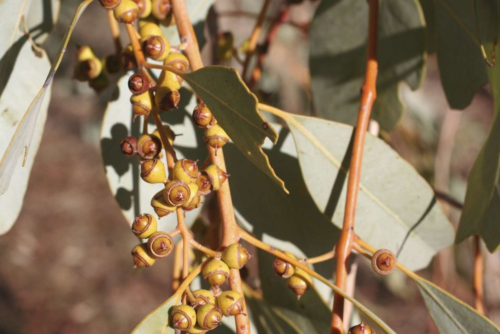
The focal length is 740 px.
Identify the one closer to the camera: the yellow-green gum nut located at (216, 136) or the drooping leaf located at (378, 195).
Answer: yellow-green gum nut
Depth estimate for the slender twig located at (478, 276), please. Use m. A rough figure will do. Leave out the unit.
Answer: 0.36
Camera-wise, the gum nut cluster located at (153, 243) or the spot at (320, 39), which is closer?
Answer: gum nut cluster located at (153, 243)
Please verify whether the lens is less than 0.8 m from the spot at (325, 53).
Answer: Yes
